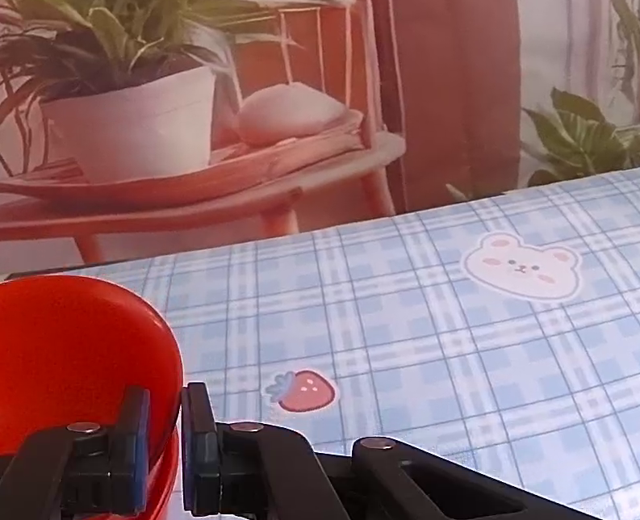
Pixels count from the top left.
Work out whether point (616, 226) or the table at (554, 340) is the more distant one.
point (616, 226)
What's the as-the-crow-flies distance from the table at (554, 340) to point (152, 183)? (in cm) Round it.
35 cm
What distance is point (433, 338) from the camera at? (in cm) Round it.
29 cm
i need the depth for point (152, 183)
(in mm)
494 mm
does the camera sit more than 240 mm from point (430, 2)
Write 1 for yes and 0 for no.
1
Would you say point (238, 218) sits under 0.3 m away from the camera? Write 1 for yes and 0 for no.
0
